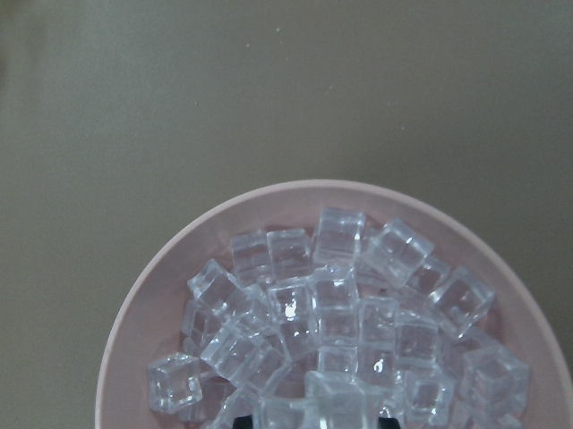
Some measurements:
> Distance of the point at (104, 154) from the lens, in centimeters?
33 cm.
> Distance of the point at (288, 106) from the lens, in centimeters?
30 cm.
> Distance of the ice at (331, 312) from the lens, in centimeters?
21 cm.
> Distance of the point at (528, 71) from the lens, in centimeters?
27 cm.
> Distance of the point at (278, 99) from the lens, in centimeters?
30 cm.
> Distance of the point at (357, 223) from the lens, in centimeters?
20 cm.
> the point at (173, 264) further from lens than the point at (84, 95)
No.
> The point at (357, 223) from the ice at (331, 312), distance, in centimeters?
5 cm.
